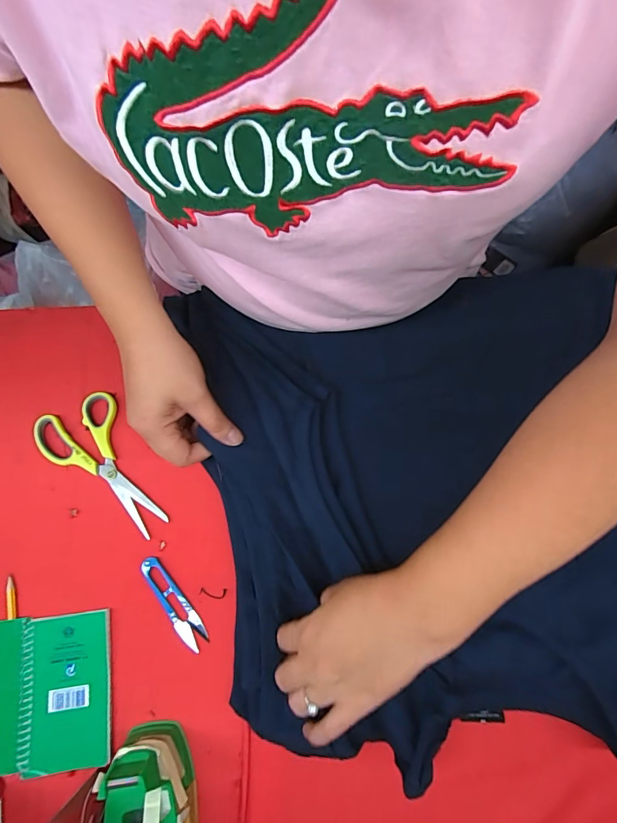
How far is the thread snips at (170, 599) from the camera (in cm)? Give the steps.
Endpoints: (141, 563), (200, 651)
Real size ≈ 10.8 cm
Apparent size = √((200 − 141)² + (651 − 563)²) = 106 px
Focal length ≈ 410 px
Depth = focal length × real size ÷ apparent size = 410 × 10.8 ÷ 106 = 41.8 cm
